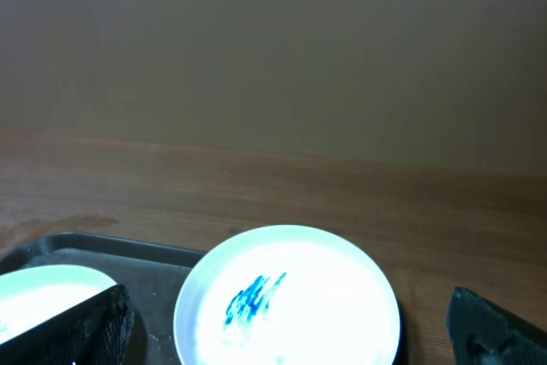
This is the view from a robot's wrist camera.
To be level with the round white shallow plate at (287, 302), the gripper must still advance 15 centimetres.
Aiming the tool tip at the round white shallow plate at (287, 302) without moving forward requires 0 centimetres left and 15 centimetres down.
